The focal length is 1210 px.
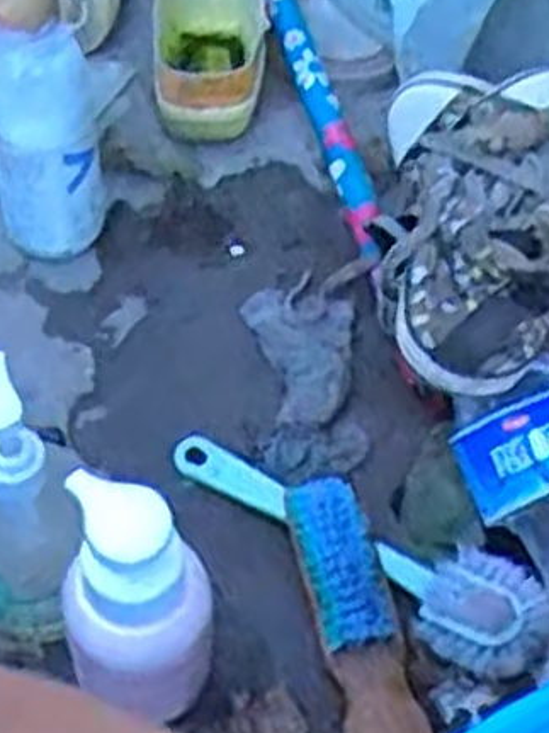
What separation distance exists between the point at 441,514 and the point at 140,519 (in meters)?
0.23

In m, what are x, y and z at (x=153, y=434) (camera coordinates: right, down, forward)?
(-0.070, 0.039, 0.695)

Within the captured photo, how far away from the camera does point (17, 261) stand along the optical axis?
30.60 inches

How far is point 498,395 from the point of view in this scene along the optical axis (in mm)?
633

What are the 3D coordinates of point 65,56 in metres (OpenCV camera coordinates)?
(-0.121, -0.179, 0.688)

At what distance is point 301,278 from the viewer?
0.79 m

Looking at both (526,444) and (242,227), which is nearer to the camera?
(526,444)

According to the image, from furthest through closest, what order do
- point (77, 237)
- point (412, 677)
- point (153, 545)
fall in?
1. point (77, 237)
2. point (412, 677)
3. point (153, 545)

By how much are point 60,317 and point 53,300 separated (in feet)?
0.05

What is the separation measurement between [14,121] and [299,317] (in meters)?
0.21

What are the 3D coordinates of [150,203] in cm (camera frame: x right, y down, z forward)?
(-8.5, -11.1, 81.9)

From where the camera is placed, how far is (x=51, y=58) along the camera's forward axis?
2.243 feet

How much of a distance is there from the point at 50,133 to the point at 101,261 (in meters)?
0.11

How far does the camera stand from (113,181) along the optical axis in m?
0.81

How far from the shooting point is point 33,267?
77.1 centimetres

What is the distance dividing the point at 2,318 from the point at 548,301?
347 mm

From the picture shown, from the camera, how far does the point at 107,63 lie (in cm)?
89.1

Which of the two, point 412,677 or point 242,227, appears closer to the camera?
point 412,677

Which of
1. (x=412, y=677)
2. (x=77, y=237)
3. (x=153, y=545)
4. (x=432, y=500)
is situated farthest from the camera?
(x=77, y=237)

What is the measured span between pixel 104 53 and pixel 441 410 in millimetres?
411

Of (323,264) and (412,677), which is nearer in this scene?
(412,677)

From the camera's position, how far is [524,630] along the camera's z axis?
0.60m

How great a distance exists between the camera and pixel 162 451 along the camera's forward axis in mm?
690
